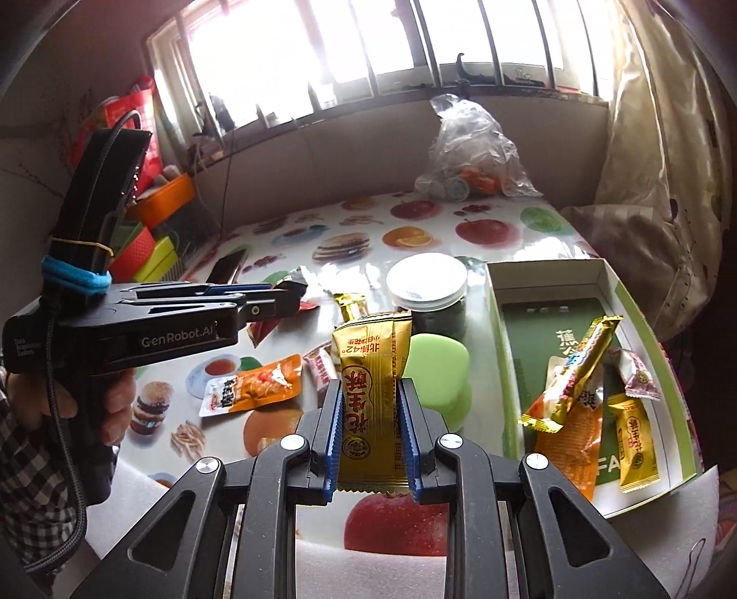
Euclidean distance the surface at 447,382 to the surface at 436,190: 43.8 cm
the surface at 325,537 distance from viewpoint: 15.1 cm
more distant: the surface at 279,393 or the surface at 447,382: the surface at 279,393
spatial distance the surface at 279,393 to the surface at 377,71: 65.5 cm
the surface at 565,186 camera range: 51.6 cm
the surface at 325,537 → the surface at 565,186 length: 78.2 cm
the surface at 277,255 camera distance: 48.0 cm
